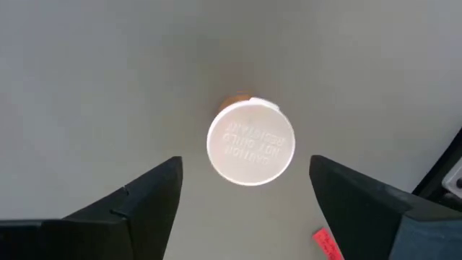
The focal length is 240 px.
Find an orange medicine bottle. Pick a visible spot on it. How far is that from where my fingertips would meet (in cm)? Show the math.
Where the fingertips would meet: pixel (253, 170), depth ~ 10.9 cm
Orange medicine bottle: pixel (250, 144), depth ~ 12.0 cm
Forward = object depth - fingertip depth = 12.0 - 10.9 = 1.1 cm
Right of the fingertips ~ 0.0 cm
Down from the fingertips ~ -1.1 cm
Distance = sqrt(forward**2 + right**2 + down**2) = sqrt(1.1**2 + 0.0**2 + (-1.1)**2) = 1.6 cm
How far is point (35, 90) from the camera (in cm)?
17.1
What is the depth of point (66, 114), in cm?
17.6
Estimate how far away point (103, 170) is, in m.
0.189
